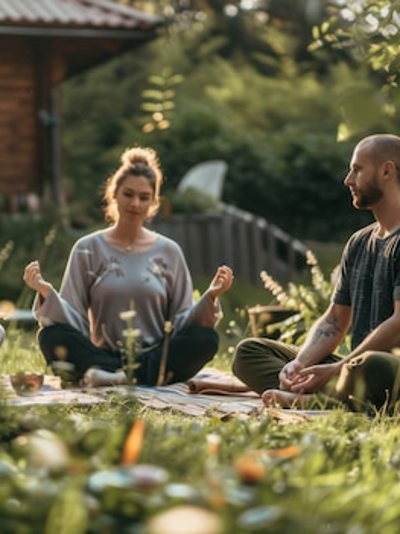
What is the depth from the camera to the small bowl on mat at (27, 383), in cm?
653.1
